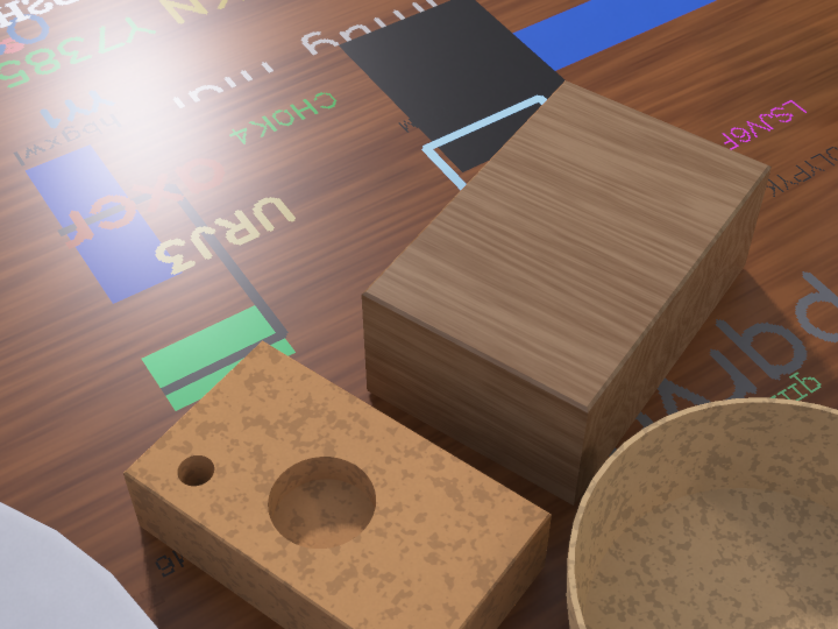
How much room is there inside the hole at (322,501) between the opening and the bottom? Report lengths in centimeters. around 0.9 centimeters
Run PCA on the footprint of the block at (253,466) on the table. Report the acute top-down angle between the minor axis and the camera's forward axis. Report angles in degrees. around 36 degrees
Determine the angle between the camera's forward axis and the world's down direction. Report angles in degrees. around 41 degrees
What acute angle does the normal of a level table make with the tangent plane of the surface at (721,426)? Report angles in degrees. around 4 degrees
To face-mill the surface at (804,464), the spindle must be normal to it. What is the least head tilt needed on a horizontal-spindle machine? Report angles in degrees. around 11 degrees
